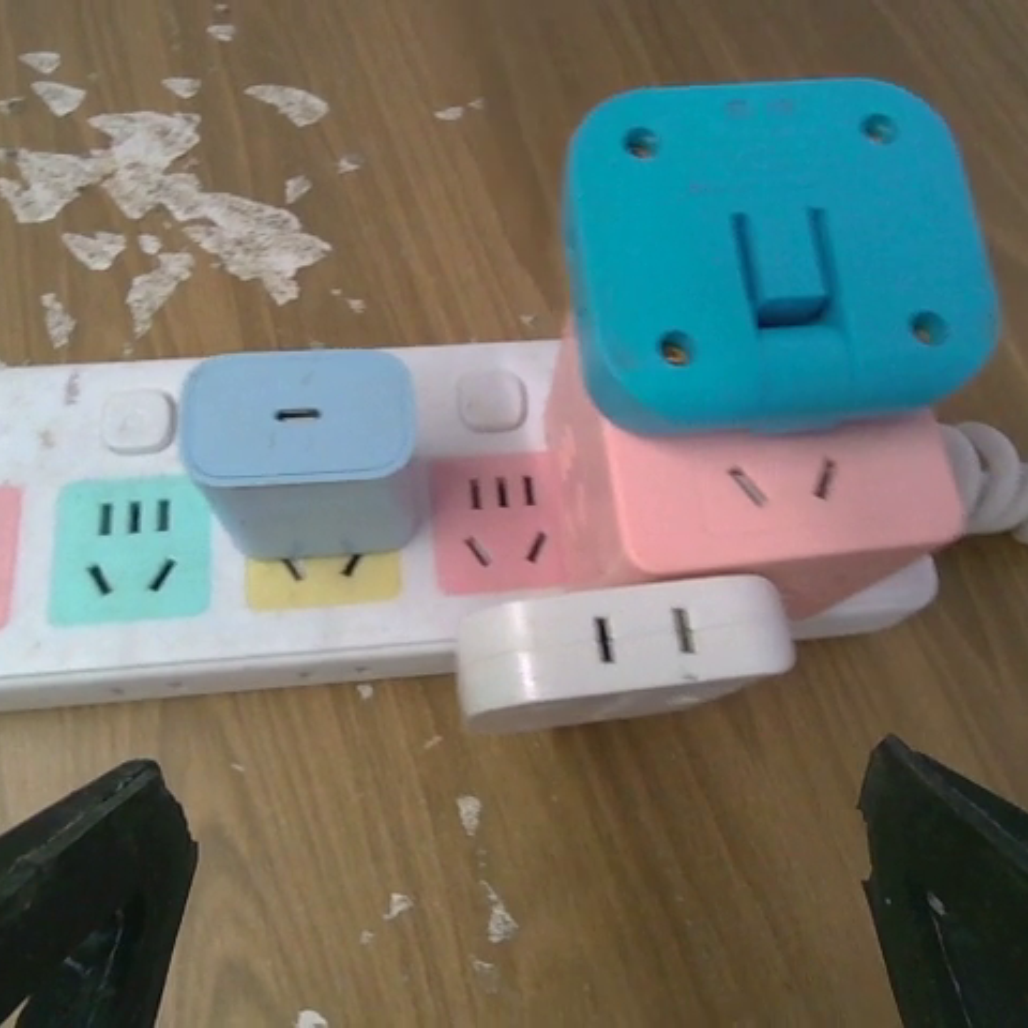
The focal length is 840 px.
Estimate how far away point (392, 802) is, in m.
0.200
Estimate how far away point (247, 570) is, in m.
0.186
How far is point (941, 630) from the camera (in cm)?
22.5
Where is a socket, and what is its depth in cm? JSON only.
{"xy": [129, 555], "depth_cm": 18.6}
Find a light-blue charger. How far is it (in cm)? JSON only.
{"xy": [778, 262], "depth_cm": 13.1}
